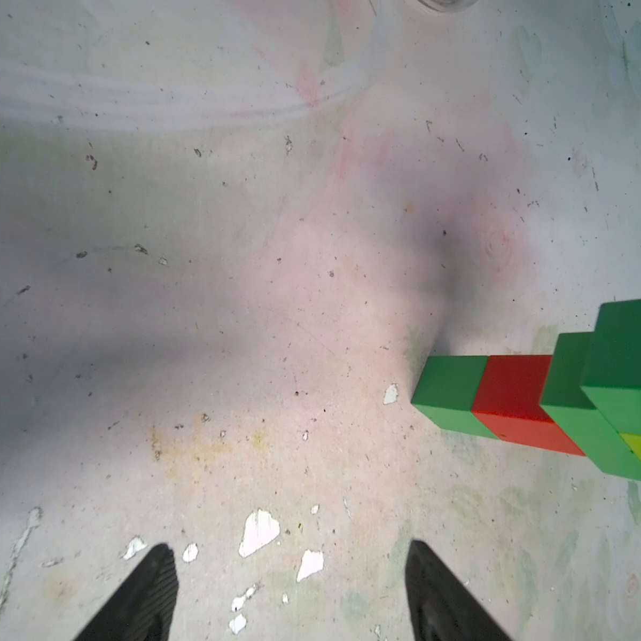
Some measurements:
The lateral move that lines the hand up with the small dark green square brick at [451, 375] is 9.0 cm to the right.
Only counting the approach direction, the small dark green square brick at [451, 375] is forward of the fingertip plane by 10.7 cm.
